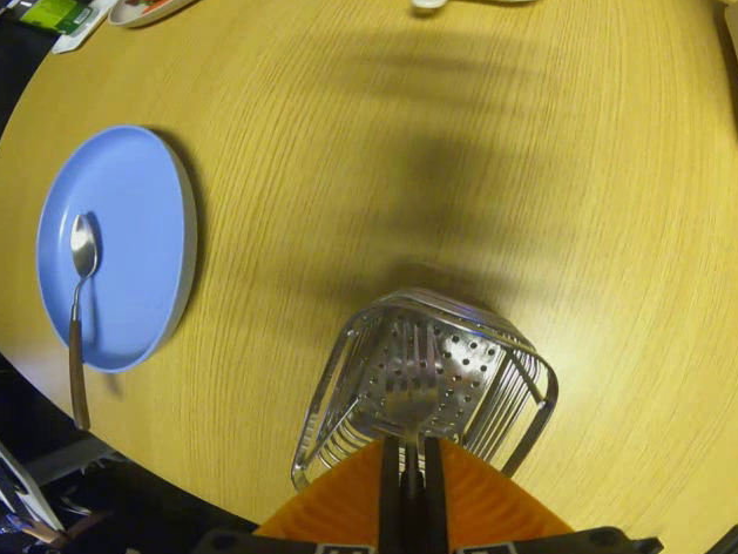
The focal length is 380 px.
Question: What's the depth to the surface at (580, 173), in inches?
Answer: 7.6 inches.

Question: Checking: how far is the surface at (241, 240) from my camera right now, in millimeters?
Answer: 250 millimeters.

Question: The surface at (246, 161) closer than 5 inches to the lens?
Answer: Nope.

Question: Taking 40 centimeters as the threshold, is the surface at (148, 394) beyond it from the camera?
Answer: Nope.

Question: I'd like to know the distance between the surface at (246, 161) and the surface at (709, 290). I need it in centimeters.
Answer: 32.3 centimeters.

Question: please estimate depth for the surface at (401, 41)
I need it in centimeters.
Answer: 22.4 centimeters.

